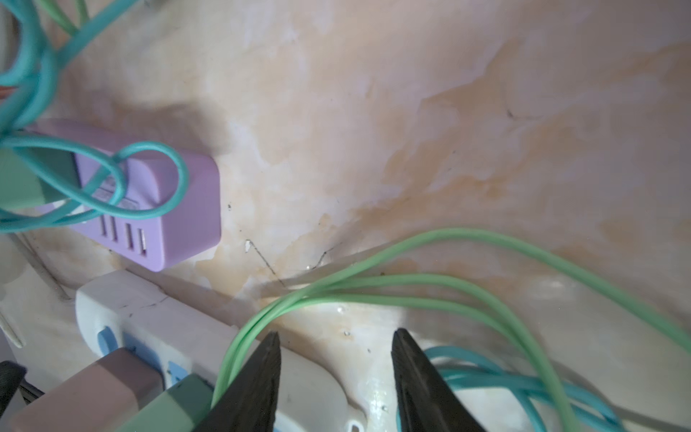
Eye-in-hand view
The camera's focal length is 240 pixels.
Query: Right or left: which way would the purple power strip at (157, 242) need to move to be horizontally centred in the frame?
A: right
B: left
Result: A: right
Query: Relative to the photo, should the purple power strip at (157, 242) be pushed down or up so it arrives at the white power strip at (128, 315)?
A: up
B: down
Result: B: down
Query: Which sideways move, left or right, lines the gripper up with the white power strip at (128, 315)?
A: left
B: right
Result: A: left
